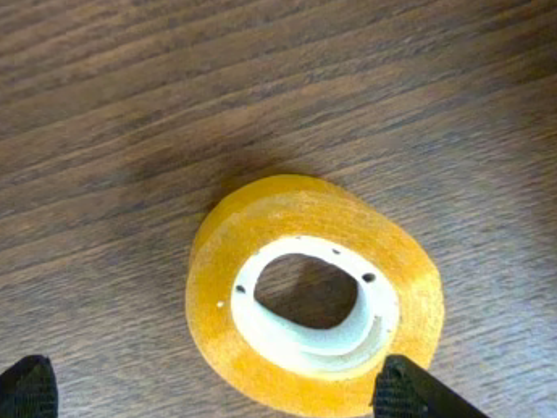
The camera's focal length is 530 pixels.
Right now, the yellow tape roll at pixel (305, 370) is 32 mm from the gripper tips.
